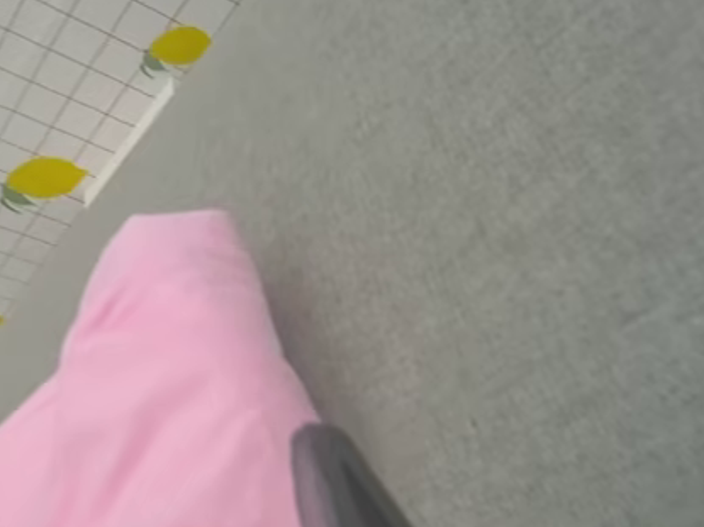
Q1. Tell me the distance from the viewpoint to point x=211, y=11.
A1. 91.0 centimetres

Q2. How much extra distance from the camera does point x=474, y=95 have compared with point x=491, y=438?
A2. 4.1 centimetres

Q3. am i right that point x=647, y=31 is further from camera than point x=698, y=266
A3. yes

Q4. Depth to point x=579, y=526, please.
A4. 17.1 centimetres

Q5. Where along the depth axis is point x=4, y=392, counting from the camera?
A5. 45.1 centimetres

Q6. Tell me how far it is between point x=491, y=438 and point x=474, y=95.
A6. 8.9 centimetres

